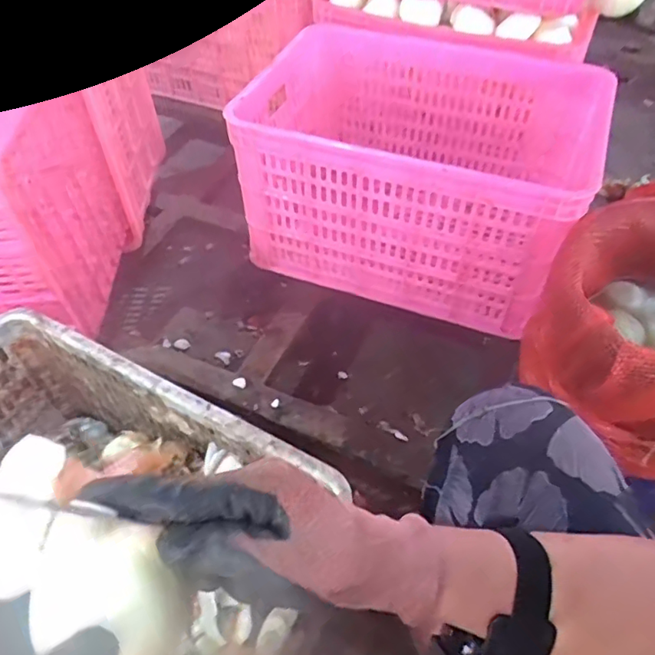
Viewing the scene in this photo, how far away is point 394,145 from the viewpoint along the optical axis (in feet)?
3.482

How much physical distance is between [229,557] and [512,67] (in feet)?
3.026

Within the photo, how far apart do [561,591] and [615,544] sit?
5.6 centimetres

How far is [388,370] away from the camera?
0.953 m

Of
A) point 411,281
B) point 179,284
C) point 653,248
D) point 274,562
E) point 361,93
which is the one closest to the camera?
point 274,562

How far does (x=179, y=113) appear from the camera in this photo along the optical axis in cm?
131.7

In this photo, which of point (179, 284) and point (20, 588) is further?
point (179, 284)

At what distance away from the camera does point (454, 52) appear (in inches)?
36.99

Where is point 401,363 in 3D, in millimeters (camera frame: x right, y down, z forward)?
(125, 60, 940)

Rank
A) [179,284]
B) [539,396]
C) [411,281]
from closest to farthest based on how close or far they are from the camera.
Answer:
[539,396]
[411,281]
[179,284]

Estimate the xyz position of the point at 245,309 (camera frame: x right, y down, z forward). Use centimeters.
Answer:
(-16.0, -3.5, 108.6)

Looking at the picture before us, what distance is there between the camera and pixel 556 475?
380mm

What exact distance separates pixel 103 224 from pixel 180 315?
0.779 feet

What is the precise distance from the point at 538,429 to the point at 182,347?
2.513 feet

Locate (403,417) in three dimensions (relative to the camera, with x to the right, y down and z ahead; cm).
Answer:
(12.9, 15.4, 95.2)

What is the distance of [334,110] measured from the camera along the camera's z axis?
103.6 cm

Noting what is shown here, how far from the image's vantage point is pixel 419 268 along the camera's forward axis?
0.849m

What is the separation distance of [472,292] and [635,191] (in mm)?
822

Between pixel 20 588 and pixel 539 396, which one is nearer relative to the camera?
pixel 20 588

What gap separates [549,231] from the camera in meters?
0.703

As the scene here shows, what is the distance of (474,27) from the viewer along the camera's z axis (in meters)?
0.932

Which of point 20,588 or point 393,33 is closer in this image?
point 20,588

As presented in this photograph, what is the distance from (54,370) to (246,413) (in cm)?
28.7
